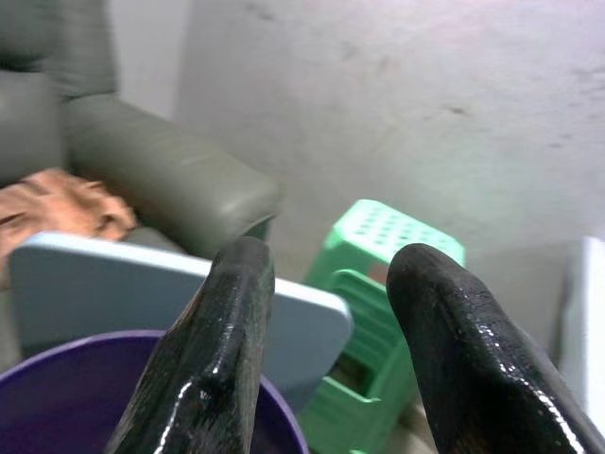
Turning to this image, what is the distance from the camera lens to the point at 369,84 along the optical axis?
100.2cm

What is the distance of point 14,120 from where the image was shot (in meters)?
0.81

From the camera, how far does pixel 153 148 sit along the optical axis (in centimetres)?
84.6

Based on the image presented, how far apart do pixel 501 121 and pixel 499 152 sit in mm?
69

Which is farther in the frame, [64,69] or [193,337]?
[64,69]

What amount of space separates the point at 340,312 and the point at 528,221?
2.045 ft

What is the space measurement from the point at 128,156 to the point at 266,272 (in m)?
0.86

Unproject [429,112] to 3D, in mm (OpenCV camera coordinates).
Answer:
(298, -282, 926)

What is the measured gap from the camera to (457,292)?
0.235ft

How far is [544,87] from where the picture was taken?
31.93 inches

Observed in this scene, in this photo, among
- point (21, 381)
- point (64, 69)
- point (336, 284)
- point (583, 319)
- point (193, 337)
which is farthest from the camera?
point (64, 69)

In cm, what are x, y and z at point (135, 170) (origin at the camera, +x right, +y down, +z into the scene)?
(-37.0, -12.5, 82.6)

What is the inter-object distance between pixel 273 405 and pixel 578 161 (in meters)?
0.81

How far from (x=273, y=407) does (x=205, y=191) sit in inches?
21.03

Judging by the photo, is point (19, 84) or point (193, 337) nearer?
point (193, 337)

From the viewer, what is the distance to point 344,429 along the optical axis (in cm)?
82.7

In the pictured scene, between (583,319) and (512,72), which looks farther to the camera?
(512,72)

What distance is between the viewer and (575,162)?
0.81m

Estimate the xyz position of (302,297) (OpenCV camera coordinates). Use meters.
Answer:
(-0.004, 0.079, 0.438)

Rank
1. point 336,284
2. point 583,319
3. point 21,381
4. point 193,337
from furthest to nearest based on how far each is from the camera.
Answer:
point 336,284 > point 583,319 > point 21,381 > point 193,337

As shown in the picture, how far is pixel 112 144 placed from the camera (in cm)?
85.7

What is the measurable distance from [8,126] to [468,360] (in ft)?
3.32

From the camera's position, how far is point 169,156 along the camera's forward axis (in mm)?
839
